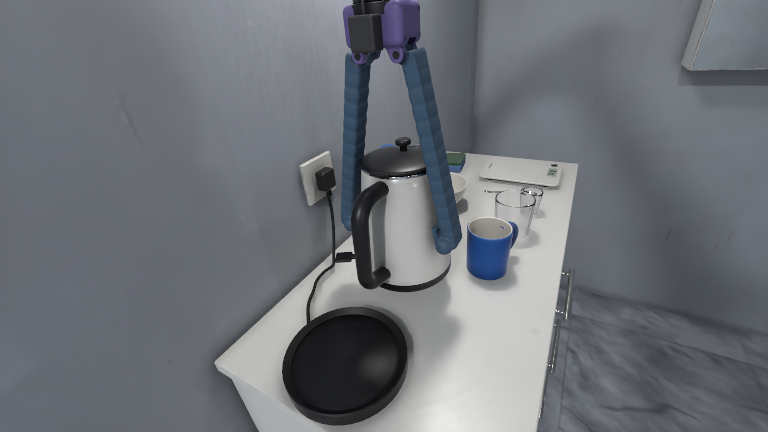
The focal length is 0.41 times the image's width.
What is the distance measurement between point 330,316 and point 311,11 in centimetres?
51.6

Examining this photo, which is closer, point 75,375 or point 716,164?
point 75,375

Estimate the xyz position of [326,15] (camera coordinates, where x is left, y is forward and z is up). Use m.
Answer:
(0.103, 0.591, 0.360)

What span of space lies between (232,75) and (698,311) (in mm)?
1975

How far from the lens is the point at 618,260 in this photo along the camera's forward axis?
59.54 inches

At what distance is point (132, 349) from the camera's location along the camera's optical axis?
40.7 cm

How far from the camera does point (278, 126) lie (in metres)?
0.54

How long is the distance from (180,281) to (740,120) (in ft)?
5.43

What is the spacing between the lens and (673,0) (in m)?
1.04

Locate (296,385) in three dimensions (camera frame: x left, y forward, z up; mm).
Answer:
(120, 450, -232)

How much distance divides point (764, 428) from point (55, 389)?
1831 mm

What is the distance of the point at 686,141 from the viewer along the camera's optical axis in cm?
119.3

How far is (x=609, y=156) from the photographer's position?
1.33 m

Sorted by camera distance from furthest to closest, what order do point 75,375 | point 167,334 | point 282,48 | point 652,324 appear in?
point 652,324
point 282,48
point 167,334
point 75,375

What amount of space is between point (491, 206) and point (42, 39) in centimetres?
81.8

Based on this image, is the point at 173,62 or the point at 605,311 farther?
the point at 605,311

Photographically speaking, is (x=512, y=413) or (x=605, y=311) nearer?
(x=512, y=413)

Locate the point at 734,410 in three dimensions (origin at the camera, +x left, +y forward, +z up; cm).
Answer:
(-120.8, 113.5, -67.1)

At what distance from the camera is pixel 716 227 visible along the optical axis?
1271 mm

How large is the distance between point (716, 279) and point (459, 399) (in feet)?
5.16

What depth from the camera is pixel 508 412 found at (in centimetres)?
41.0

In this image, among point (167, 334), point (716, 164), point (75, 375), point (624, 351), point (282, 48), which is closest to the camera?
point (75, 375)

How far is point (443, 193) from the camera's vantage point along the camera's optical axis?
1.452 ft
